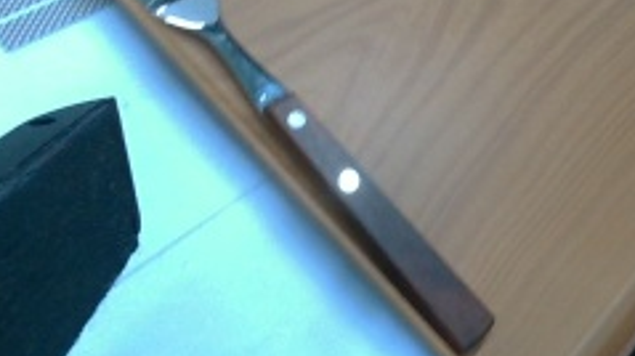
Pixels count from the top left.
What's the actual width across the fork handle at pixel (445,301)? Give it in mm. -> 16 mm.
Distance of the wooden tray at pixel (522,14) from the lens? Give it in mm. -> 240 mm.
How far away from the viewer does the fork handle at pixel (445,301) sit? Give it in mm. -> 176 mm.
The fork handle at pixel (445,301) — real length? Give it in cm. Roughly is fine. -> 10 cm.
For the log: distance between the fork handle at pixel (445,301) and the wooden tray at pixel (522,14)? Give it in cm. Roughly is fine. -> 13 cm.
